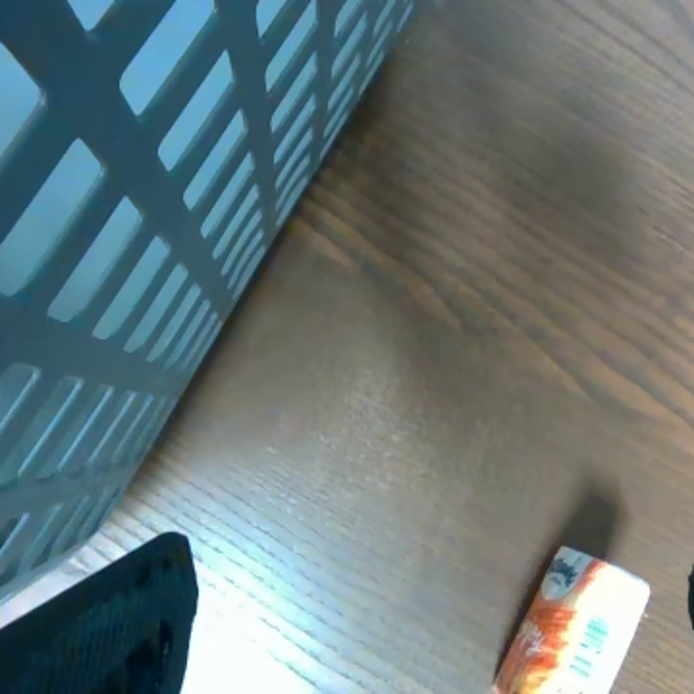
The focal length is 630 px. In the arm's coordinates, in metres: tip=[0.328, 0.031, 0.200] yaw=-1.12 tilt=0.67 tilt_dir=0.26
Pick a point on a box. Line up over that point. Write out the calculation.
Box: pixel (575, 621)
Where the gripper would land: (368, 505)
Error right in the image ≈ 0.083 m
Error up in the image ≈ -0.045 m
Image right, in the arm's axes = (cos(yaw), sin(yaw)) = (cos(-1.12), sin(-1.12)) = (0.436, -0.900)
Image up, in the arm's axes = (-sin(yaw), cos(yaw)) = (0.900, 0.436)
Move = error right × image right + error up × image up = 0.083 × (0.436, -0.900) + (-0.045) × (0.900, 0.436) = (-0.004, -0.094) m
Target = tip + move = (0.328, 0.031) + (-0.004, -0.094) = (0.324, -0.063) m
Distance to move = √((-0.004)² + (-0.094)²) = 0.094 m
Lined up already (within 0.02 m)? 0.094 ≥ 0.02, so no
